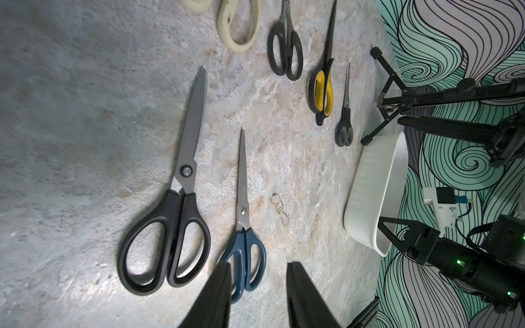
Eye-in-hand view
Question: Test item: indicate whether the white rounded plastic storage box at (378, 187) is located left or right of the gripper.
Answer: right

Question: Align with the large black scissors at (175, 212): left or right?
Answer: left

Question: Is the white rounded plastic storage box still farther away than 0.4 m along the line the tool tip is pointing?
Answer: no

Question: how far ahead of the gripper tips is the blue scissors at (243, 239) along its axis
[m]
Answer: around 0.082 m

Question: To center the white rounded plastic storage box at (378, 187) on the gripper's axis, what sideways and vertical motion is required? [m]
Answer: 0.238 m right; 0.111 m down

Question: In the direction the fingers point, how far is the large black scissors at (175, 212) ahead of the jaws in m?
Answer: around 0.053 m

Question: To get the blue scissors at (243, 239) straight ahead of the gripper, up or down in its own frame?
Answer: down

